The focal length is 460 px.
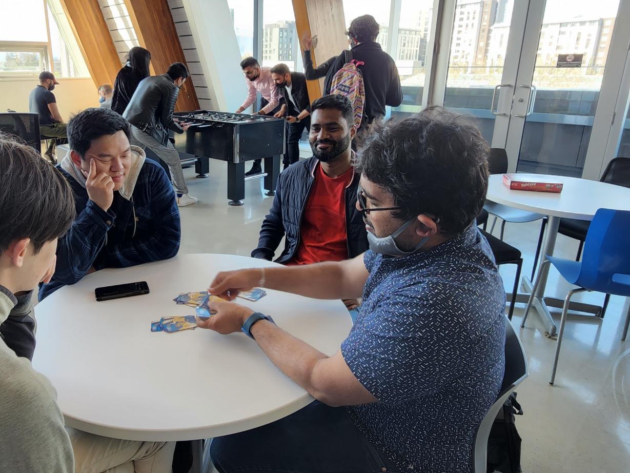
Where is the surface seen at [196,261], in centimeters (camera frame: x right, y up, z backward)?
(-47, -10, -172)

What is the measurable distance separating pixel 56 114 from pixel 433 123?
647 cm

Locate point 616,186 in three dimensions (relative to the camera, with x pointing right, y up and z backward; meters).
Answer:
(1.79, 0.32, -3.18)

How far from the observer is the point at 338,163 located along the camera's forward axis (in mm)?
2067

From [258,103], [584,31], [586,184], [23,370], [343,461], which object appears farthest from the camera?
[258,103]

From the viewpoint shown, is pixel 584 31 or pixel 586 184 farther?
pixel 584 31

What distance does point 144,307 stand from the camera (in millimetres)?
1361

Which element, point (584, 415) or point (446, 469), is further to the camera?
point (584, 415)

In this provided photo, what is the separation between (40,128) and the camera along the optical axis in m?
5.93

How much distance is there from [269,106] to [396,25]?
6.47ft

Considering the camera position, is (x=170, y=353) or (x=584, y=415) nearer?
(x=170, y=353)

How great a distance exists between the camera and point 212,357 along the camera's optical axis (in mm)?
1155

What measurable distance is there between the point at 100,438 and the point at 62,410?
6.3 inches

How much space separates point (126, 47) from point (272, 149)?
154 inches

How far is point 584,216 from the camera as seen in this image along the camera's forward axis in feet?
8.14

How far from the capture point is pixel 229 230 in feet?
13.5

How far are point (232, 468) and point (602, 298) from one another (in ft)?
9.68

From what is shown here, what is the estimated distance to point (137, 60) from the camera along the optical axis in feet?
15.1

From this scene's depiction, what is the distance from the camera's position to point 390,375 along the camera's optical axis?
981 mm

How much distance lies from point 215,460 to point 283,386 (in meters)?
0.39

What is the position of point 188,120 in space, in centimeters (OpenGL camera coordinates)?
(-142, 130, -490)

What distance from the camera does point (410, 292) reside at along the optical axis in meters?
1.01

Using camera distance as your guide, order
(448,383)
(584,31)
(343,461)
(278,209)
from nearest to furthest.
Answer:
(448,383) < (343,461) < (278,209) < (584,31)
